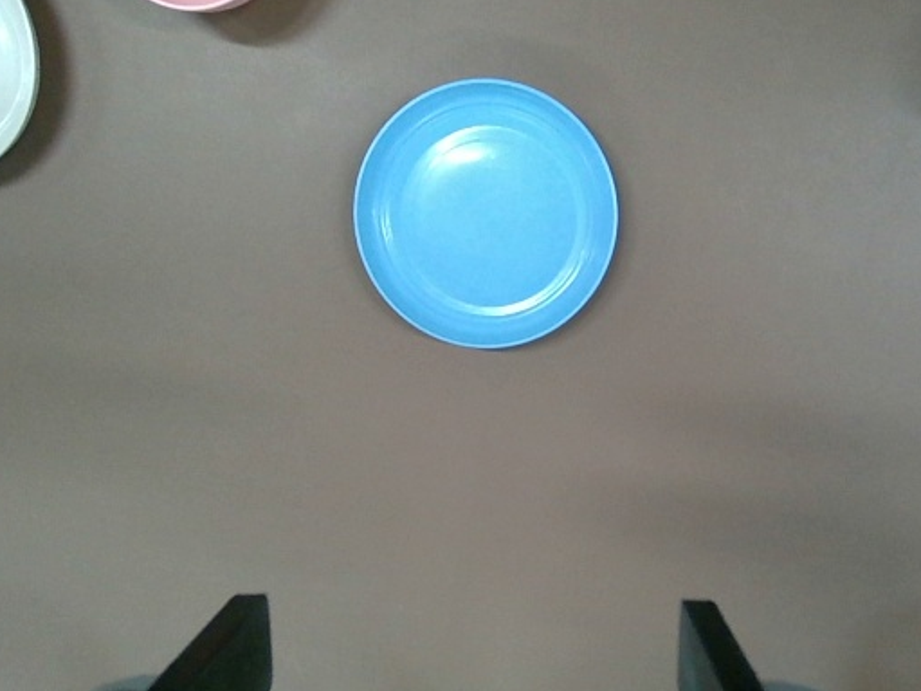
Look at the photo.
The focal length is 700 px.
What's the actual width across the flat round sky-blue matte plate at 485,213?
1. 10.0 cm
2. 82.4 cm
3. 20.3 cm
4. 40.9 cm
3
